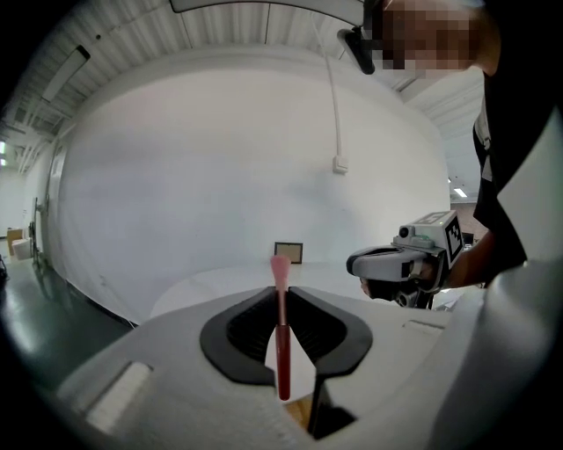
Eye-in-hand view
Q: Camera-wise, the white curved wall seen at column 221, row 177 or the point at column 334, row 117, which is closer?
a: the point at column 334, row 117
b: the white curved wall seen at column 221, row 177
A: b
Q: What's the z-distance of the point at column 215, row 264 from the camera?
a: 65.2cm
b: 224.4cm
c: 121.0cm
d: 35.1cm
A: a
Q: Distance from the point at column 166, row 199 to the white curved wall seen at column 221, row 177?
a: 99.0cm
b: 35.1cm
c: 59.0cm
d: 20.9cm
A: b
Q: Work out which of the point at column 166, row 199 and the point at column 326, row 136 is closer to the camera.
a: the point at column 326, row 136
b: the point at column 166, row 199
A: b
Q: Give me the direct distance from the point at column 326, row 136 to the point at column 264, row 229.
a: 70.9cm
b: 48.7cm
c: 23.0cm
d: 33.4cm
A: a
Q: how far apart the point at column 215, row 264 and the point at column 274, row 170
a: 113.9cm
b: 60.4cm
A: b
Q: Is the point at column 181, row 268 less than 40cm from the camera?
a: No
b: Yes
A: a
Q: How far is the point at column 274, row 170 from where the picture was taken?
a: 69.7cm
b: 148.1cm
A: a
